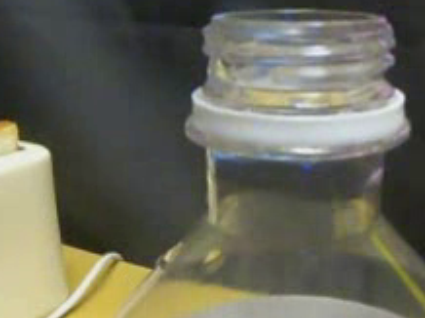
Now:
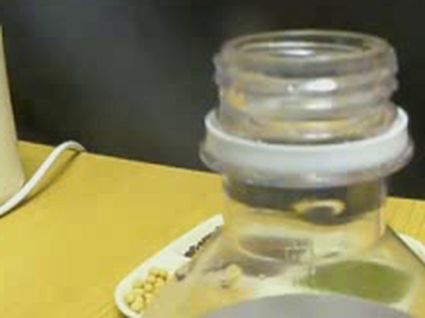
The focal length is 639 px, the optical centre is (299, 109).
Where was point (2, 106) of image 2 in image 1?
[51, 227]
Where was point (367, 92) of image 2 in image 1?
moved
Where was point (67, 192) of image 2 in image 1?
[109, 304]
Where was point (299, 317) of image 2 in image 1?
moved
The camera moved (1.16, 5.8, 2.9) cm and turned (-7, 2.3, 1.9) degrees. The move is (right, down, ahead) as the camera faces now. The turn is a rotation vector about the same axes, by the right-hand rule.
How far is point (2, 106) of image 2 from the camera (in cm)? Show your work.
Same point in image 1: (51, 227)
Lens distortion: too large to triangulate
Depth ≈ 45.2 cm
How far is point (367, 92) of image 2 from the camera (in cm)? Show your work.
Same point in image 1: it moved, so can't triangulate
Depth ≈ 9.6 cm
